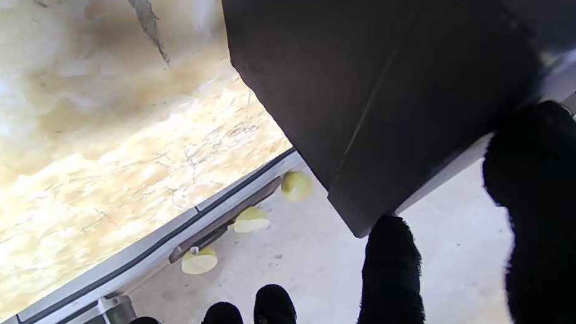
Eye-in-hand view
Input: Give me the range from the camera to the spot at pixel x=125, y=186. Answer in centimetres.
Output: The depth is 28.9 cm.
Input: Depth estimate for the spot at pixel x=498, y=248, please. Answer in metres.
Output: Close to 0.390 m.
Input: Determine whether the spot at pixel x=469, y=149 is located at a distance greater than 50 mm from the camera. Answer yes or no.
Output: yes
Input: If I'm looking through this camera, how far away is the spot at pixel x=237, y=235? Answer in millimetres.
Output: Looks like 448 mm.
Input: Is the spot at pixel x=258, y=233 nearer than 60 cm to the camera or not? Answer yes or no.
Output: yes
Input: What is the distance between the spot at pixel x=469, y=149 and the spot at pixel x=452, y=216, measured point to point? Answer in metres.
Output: I get 0.367 m.
